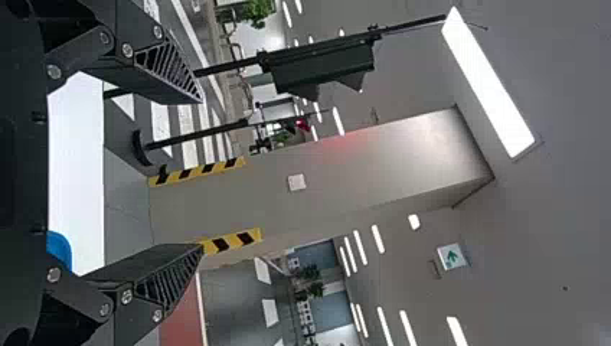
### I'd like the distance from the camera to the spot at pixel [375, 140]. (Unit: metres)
Roughly 2.640 metres.

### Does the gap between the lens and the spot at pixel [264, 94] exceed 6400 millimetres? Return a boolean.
true

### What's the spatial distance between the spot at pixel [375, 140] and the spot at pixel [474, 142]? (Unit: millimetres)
Best guess: 823 millimetres.

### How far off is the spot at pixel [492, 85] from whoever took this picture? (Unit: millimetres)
Roughly 2208 millimetres.

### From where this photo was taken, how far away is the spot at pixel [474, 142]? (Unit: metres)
The spot at pixel [474, 142] sits about 2.594 metres away.

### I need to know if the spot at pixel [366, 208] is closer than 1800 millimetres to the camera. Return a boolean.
false

